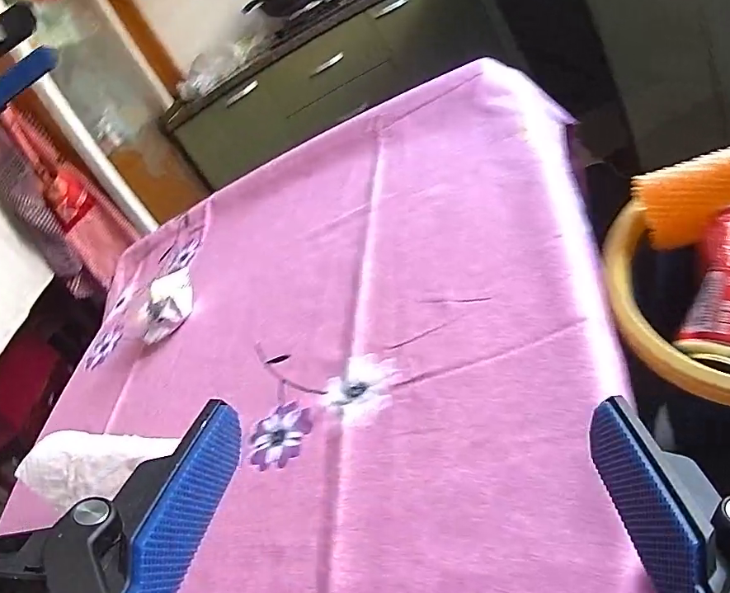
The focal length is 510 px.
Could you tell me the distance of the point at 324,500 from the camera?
9.26 inches

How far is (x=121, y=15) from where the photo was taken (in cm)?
180.7

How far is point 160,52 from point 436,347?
2.373 m

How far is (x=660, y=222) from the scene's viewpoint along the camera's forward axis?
0.293 m

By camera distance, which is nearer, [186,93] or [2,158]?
[2,158]

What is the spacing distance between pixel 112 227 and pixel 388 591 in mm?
1502

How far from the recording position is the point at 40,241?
132.8 centimetres

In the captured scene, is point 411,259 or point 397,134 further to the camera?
point 397,134

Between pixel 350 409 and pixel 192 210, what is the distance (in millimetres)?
495

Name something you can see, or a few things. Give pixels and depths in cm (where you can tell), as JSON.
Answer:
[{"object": "white napkin", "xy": [84, 463], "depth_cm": 26.3}, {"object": "orange foam net", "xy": [719, 190]}, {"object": "crumpled wrapper", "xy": [167, 302], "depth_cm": 45.1}, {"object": "pink cloth", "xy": [414, 310], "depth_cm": 30.5}, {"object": "red can", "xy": [727, 277], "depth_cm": 22.8}]

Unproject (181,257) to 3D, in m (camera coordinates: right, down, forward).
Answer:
(-0.239, -0.049, 0.631)

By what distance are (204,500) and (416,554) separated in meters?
0.126

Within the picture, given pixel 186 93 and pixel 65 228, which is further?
pixel 186 93

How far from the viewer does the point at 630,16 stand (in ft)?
2.482

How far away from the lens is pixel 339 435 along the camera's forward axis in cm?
26.2

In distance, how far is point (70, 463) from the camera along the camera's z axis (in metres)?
0.259

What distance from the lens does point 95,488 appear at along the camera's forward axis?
0.265 metres

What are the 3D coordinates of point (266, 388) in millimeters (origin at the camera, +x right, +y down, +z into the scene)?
(-65, 60, 328)
